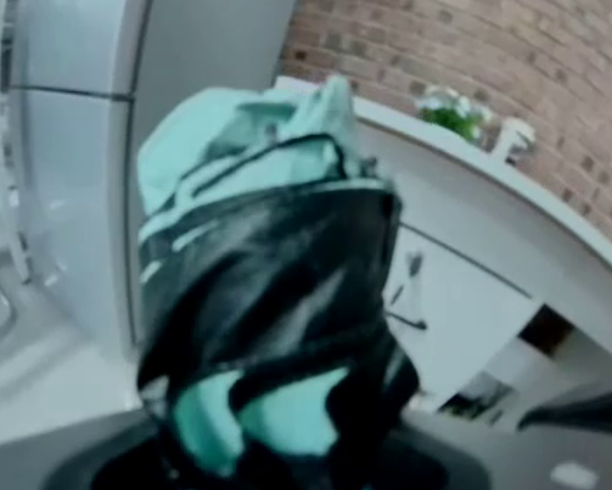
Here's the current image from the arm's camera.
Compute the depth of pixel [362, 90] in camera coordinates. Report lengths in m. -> The camera is 0.718 m from pixel [362, 90].
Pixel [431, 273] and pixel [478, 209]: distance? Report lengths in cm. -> It comes to 8.2 cm.
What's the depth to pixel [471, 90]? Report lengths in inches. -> Close to 24.8 in.
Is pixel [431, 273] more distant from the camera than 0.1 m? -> yep
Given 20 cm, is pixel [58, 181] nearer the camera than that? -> nope
